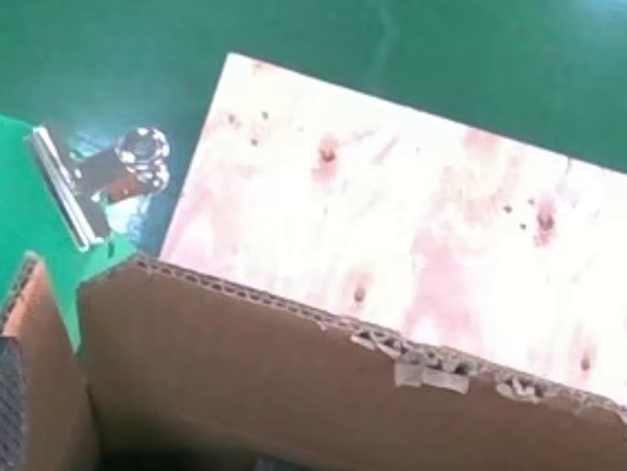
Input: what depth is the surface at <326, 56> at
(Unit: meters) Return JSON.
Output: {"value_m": 0.542}
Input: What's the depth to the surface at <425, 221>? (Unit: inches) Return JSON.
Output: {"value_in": 20.0}
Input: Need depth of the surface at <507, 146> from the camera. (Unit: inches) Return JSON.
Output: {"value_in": 21.0}
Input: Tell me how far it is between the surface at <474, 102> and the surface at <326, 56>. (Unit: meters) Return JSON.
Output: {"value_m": 0.086}
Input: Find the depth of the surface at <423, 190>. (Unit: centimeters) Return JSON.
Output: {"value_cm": 51.5}
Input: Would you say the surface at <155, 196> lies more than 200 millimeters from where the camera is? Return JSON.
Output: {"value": true}
